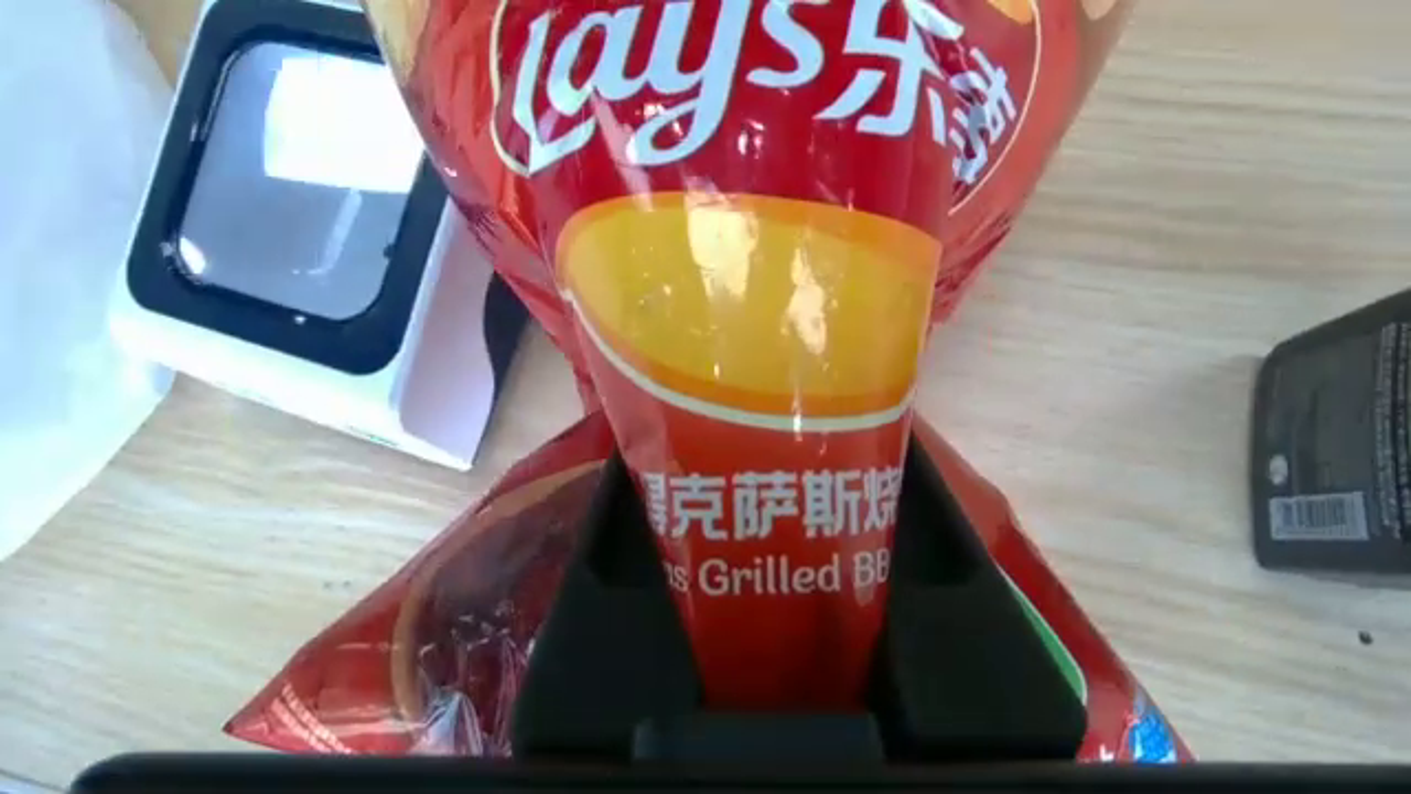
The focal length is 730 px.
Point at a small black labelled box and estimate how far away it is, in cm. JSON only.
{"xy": [1334, 442], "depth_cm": 17.0}
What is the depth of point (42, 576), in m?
0.24
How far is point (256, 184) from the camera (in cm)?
19.1
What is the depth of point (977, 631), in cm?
7.3
